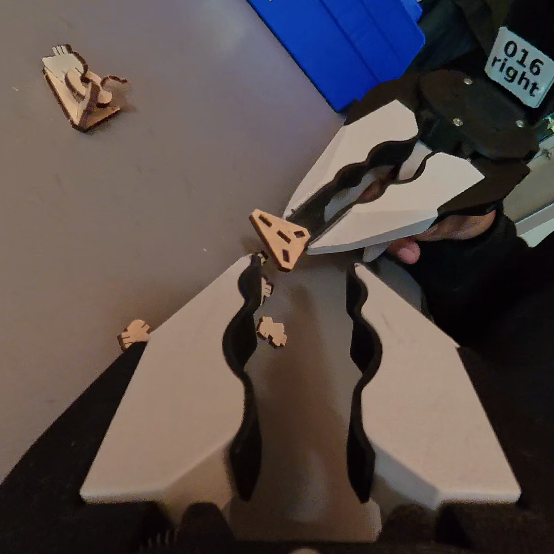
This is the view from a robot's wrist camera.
the depth at the spot at (220,382)? A rough figure will do. -> roughly 3 inches
Is the spot at (244,39) or the spot at (304,538) the nearer one? -> the spot at (304,538)
Give an estimate of the distance between the spot at (506,305) and the spot at (304,538). A rough figure will do. -> roughly 10 inches
Would the spot at (415,299) be farther from the viewpoint than the spot at (424,207)? (yes/no) -> yes
